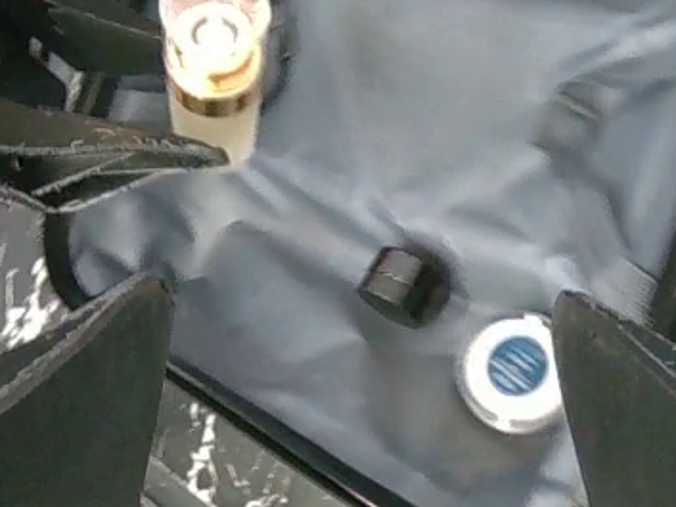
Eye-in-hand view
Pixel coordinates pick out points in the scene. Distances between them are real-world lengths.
Q1. How far is the spot at pixel column 75, row 370 away from the spot at pixel column 460, row 286?
A1. I'd say 14.2 inches.

Q2. Quick one: the spot at pixel column 617, row 115 nearer the lens than the spot at pixel column 31, row 416?
A2. No

Q3. Which object lies further away from the lens, the spot at pixel column 48, row 77 or the spot at pixel column 75, row 370?
A3. It would be the spot at pixel column 48, row 77.

Q4. What distance separates the spot at pixel column 460, row 286 from the camera?
A4. Roughly 17.7 inches from the viewpoint.

Q5. Tell which is farther away: the spot at pixel column 297, row 123 or the spot at pixel column 600, row 435.
A5. The spot at pixel column 297, row 123 is farther.

Q6. dist the spot at pixel column 600, row 435 to the spot at pixel column 31, row 416?
A6. Just about 3.3 inches.

